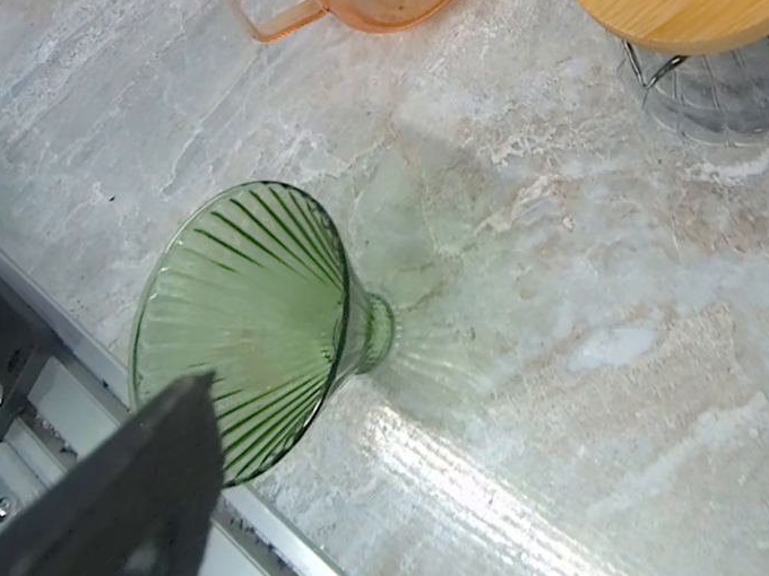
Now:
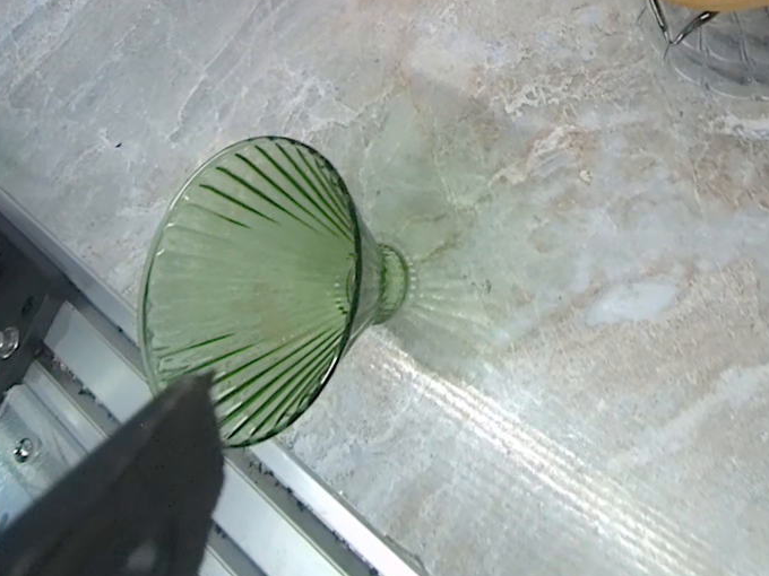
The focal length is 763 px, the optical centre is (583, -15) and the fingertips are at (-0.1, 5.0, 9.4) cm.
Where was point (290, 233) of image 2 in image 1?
[279, 279]
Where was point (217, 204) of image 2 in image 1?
[210, 249]
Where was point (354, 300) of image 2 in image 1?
[340, 345]
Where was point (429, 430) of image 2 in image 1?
[412, 480]
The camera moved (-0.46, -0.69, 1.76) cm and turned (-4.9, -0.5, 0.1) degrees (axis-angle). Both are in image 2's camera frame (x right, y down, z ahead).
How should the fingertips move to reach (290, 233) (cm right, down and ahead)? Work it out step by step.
Same point in image 1: (279, 279)
Lens distortion: small, but non-square pixels can throw off triangulation
Estimated depth ≈ 30.7 cm
Right of the camera ≈ -11.7 cm
Down from the camera ≈ 9.3 cm
From the fingertips = (right, down, depth) - fingertips = (-11.7, 9.3, 30.7) - (-0.1, 5.0, 9.4) = (-11.6, 4.3, 21.3) cm
Would closing now pinch that exact spot? no
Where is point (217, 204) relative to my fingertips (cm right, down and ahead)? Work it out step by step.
Same point in image 1: (210, 249)
Lens distortion: small, but non-square pixels can throw off triangulation
Estimated depth ≈ 29.1 cm
Right of the camera ≈ -13.9 cm
Down from the camera ≈ 7.8 cm
From the fingertips = (right, down, depth) - fingertips = (-13.9, 7.8, 29.1) - (-0.1, 5.0, 9.4) = (-13.8, 2.8, 19.7) cm
Would closing now pinch that exact spot? no
